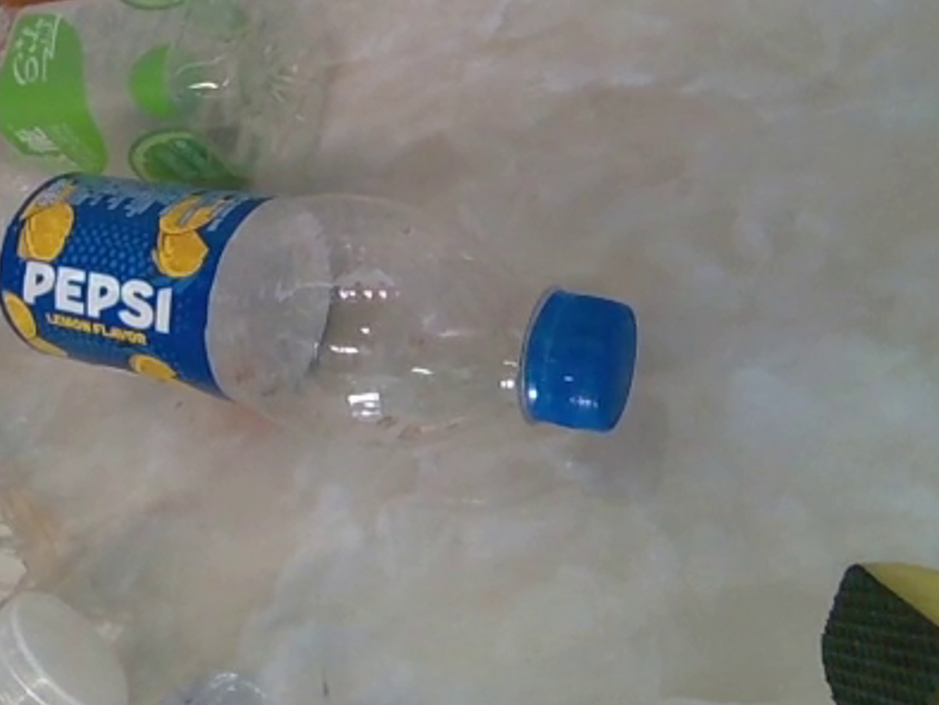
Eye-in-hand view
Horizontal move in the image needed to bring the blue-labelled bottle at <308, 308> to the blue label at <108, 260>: left.
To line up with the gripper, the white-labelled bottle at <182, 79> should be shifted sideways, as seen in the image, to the right.
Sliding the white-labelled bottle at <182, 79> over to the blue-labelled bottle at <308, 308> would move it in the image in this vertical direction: down.
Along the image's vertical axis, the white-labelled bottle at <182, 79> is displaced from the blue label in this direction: up.
